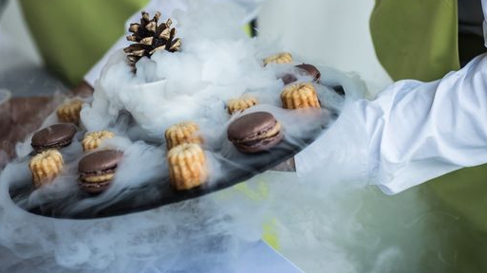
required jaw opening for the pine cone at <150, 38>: 4.9 centimetres.
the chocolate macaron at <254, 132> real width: 4.4 centimetres.
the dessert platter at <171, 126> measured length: 29.4 centimetres.
